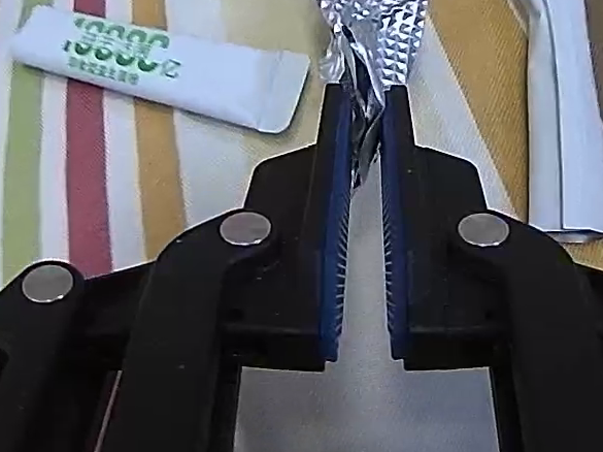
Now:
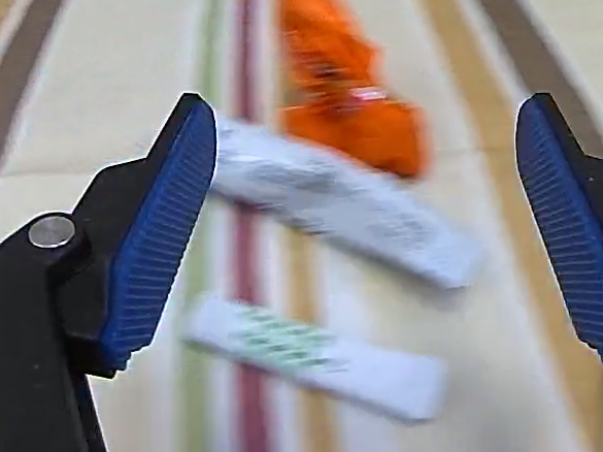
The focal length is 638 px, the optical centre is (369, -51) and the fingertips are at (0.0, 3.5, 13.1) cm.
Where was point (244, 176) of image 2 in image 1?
out of view
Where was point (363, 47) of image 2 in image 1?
out of view
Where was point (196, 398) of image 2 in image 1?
[24, 120]
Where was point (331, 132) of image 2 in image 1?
out of view
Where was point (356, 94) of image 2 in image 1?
out of view
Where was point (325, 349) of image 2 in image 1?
[155, 51]
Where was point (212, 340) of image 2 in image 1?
[37, 54]
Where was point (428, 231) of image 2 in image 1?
out of view
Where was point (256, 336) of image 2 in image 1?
[83, 45]
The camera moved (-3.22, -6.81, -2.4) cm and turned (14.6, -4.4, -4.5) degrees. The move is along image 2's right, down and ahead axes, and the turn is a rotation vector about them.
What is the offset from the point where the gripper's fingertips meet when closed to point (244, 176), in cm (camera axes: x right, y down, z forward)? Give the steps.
Match in image 1: out of view, so can't triangulate
Depth by eye: about 23.1 cm
Right of the camera: about -4.8 cm
Down from the camera: about 8.7 cm
Offset = (right, down, depth) - fingertips = (-4.8, 8.7, 23.1) - (0.0, 3.5, 13.1) = (-4.8, 5.2, 10.0) cm
If I closed now, would that point be between the fingertips? no
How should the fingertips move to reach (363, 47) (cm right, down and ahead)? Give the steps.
Match in image 1: out of view, so can't triangulate
Depth by eye: about 26.6 cm
Right of the camera = (x - centre x) * depth / focal length = (363 - 369) * 26.6 / 638 = -0.3 cm
Down from the camera = (y - centre y) * depth / focal length = (47 - (-51)) * 26.6 / 638 = 4.1 cm
Offset = (right, down, depth) - fingertips = (-0.3, 4.1, 26.6) - (0.0, 3.5, 13.1) = (-0.3, 0.6, 13.5) cm
If I closed now, would that point be between the fingertips? no
